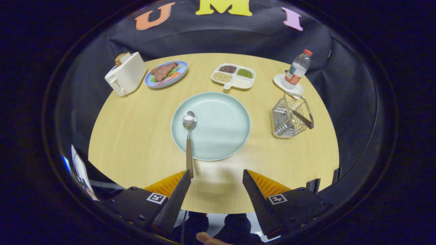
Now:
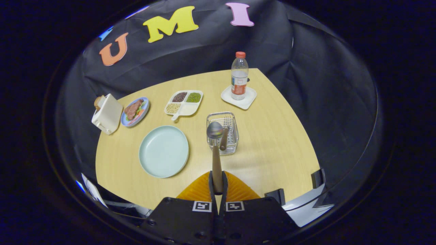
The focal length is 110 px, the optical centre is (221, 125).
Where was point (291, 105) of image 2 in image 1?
hidden
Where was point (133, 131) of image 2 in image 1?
[159, 94]
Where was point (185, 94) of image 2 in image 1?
[234, 67]
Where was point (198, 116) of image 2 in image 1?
[251, 92]
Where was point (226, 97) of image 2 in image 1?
[277, 82]
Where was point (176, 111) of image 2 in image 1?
[227, 81]
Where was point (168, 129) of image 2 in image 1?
[219, 97]
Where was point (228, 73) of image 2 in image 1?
[273, 62]
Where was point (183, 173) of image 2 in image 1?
[235, 154]
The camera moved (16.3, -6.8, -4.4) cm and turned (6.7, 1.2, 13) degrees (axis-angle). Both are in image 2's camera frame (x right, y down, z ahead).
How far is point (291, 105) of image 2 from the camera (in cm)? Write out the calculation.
Same point in image 1: hidden, so can't triangulate
Depth ≈ 80.2 cm
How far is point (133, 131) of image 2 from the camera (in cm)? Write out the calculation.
Same point in image 1: (159, 94)
Lens distortion: too large to triangulate
Depth ≈ 39.6 cm
